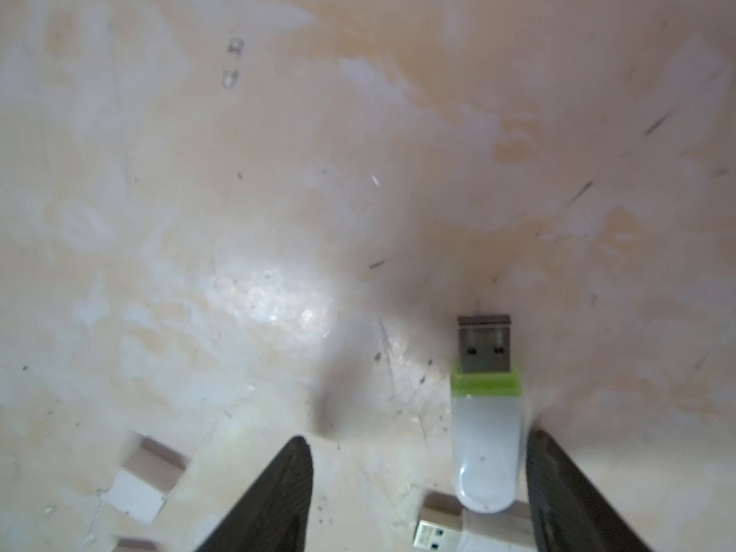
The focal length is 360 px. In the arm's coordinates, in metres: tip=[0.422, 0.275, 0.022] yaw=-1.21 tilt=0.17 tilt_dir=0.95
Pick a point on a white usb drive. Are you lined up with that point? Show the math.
White usb drive: pixel (486, 440)
Where the gripper would land: (421, 440)
Offset right in the image ≈ 0.017 m
Offset up in the image ≈ 0.008 m
Image right, in the arm's axes = (cos(yaw), sin(yaw)) = (cos(-1.21), sin(-1.21)) = (0.353, -0.936)
Image up, in the arm's axes = (-sin(yaw), cos(yaw)) = (0.936, 0.353)
Move = offset right * image right + offset up * image up = 0.017 * (0.353, -0.936) + 0.008 * (0.936, 0.353) = (0.013, -0.013) m
Target = tip + move = (0.422, 0.275) + (0.013, -0.013) = (0.435, 0.262) m
Distance to move = sqrt(0.013^2 + (-0.013)^2) = 0.018 m
Lined up (within 0.02 m)? 0.018 < 0.02, so yes
